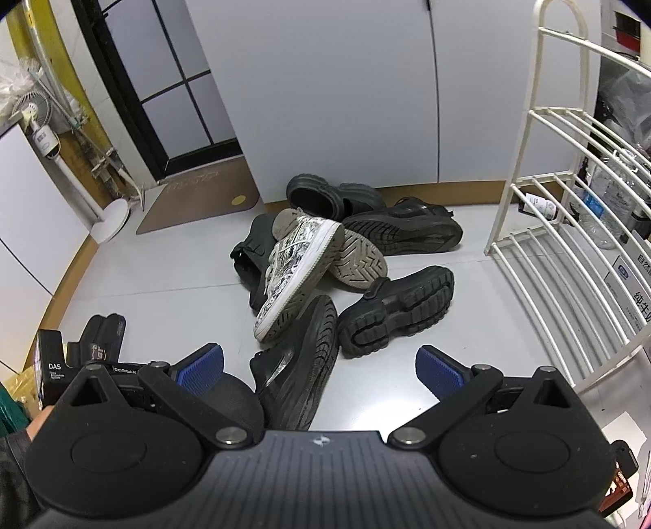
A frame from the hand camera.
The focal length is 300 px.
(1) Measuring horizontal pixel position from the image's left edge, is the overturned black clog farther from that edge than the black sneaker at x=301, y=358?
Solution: yes
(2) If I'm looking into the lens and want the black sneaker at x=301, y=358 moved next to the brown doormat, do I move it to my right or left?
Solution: right
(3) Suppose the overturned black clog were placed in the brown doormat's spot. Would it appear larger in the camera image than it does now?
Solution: no
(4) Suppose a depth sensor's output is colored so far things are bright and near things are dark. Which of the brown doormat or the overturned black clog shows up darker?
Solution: the overturned black clog
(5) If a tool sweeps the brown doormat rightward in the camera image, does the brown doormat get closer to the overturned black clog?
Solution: yes
